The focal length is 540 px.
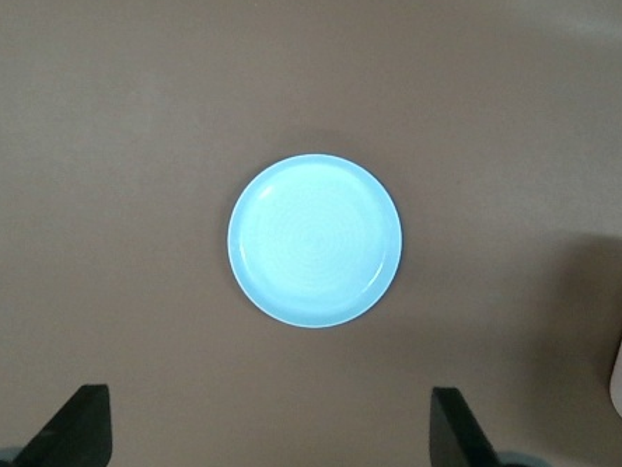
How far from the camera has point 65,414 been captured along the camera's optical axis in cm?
13.3

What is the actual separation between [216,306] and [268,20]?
12.58 inches

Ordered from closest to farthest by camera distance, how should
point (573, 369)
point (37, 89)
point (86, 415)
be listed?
1. point (86, 415)
2. point (37, 89)
3. point (573, 369)

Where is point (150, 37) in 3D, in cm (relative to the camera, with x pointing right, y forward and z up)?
(-17.6, 58.2, 21.5)

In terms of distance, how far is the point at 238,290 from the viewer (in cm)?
60.2

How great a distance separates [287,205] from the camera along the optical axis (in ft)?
1.943

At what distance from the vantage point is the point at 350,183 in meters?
0.590

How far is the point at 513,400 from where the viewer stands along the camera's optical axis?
62.1 cm

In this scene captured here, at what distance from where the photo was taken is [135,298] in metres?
0.598

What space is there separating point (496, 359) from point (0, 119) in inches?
24.01

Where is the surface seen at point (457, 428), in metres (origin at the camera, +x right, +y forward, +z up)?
(0.034, 0.129, -0.045)

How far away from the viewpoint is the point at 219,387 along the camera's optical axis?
60.7cm

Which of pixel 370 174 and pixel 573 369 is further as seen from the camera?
pixel 573 369

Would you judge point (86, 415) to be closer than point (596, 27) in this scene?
Yes

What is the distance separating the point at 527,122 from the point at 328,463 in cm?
44.1

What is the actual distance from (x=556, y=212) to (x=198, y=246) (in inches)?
15.83

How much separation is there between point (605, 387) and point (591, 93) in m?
0.333

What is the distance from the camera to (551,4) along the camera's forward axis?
23.53 inches

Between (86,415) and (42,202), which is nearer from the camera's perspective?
(86,415)

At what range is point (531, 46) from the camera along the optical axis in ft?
1.967

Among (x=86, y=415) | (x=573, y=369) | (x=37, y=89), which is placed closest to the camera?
(x=86, y=415)

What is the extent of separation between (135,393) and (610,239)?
559mm

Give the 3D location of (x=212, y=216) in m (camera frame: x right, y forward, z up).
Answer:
(-0.109, 0.596, 0.019)
